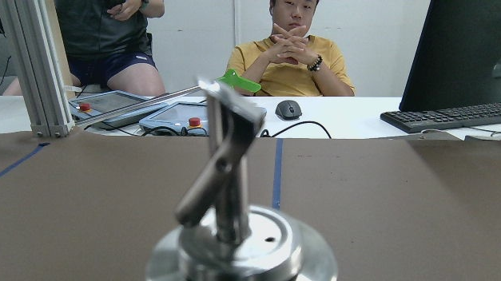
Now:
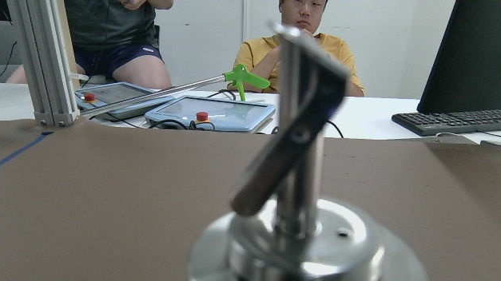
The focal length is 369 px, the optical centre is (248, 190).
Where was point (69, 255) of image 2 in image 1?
[67, 258]
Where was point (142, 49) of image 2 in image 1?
[135, 57]
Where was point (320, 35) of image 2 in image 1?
[310, 37]
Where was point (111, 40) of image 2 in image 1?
[104, 49]
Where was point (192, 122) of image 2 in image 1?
[183, 128]
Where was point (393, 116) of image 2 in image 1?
[381, 115]
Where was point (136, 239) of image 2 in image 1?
[129, 242]
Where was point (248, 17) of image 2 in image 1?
[240, 22]
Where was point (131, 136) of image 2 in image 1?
[124, 144]
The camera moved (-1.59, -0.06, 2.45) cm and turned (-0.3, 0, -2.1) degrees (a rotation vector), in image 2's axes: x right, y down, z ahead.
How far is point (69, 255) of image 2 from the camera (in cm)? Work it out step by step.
In image 1: (67, 258)
Lens distortion: small
Without the rotation = (67, 258) rotated by (0.3, 0, 2.1) degrees = (65, 249)
Parallax in y = 249 - 255 = -6 px, too small to triangulate
Estimated depth ≈ 33.9 cm
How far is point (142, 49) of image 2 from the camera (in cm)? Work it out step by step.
In image 1: (135, 57)
Lens distortion: small
Without the rotation = (135, 57) rotated by (0.3, 0, 2.1) degrees = (140, 51)
Parallax in x = 140 - 142 = -2 px, too small to triangulate
Estimated depth ≈ 156.1 cm
